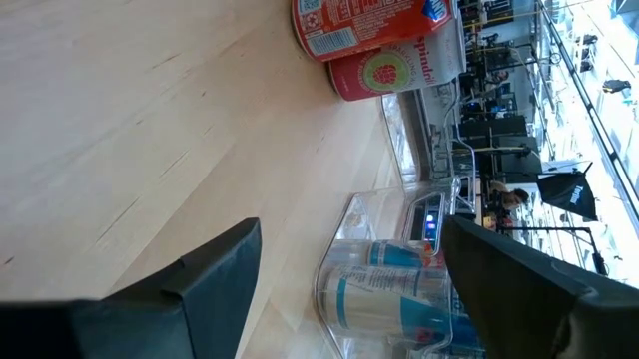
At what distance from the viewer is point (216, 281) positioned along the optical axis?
0.070 metres

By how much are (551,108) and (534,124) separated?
27.3cm

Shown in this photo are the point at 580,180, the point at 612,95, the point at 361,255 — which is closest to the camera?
the point at 361,255

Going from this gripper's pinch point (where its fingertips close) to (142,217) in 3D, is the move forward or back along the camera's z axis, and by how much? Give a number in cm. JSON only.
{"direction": "forward", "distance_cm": 3.7}

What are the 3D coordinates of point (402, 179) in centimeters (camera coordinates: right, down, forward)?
(14.5, 0.4, 55.1)

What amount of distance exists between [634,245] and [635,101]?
61.95 inches

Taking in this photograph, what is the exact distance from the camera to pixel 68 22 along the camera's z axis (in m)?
0.126

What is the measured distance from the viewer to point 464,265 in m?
0.091

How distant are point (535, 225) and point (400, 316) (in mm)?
3840

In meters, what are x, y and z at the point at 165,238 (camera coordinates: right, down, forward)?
(-0.074, 0.030, 0.156)

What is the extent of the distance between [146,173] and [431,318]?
8.36 inches

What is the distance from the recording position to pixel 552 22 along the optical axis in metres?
4.042

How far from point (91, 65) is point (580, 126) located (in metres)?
4.878

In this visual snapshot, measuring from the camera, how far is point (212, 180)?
0.606 ft

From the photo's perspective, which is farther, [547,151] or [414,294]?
[547,151]

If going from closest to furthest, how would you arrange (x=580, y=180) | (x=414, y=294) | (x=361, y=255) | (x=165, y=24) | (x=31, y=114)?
1. (x=31, y=114)
2. (x=165, y=24)
3. (x=414, y=294)
4. (x=361, y=255)
5. (x=580, y=180)

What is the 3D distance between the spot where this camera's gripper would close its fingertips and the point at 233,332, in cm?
4.7

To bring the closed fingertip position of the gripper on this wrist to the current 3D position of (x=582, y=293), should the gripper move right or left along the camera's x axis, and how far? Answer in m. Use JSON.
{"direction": "right", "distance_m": 0.038}

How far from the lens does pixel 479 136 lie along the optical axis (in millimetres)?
3636

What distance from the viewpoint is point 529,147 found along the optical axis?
337.1 cm

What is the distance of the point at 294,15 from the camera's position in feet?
0.860

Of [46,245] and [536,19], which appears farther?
[536,19]

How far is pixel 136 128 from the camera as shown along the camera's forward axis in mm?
147

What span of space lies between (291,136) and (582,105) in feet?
15.781

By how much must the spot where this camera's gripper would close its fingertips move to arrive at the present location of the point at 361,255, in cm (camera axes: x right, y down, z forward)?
(2.8, 5.1, 17.7)

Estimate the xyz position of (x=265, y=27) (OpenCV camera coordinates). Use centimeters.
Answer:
(-3.9, -11.2, 24.0)
